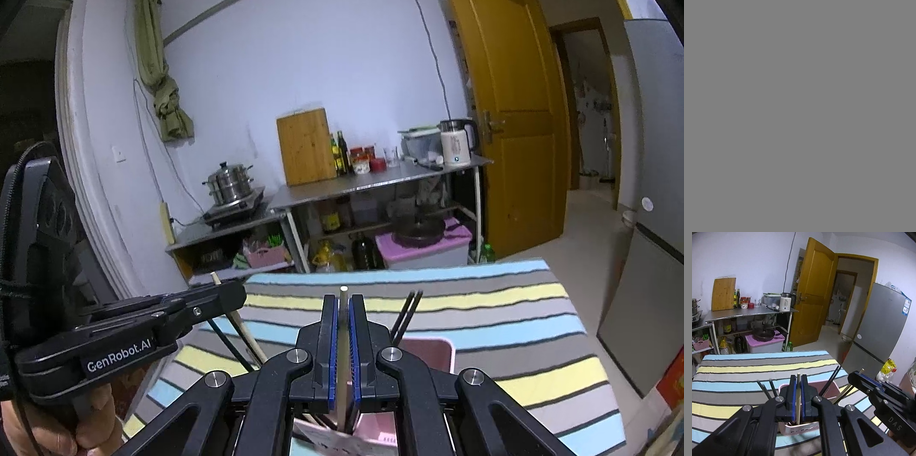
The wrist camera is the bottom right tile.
1. What's the distance to the spot at pixel [825, 310] from the camera position?
6.7 ft
2. Distance of the striped counter at [747, 370] from the lens?
1.3 ft
3. distance from camera to the spot at pixel [839, 275]?
9.3 ft
4. In terms of distance to the camera, which is greater: the spot at pixel [841, 273] or the spot at pixel [840, 350]?
The spot at pixel [841, 273]
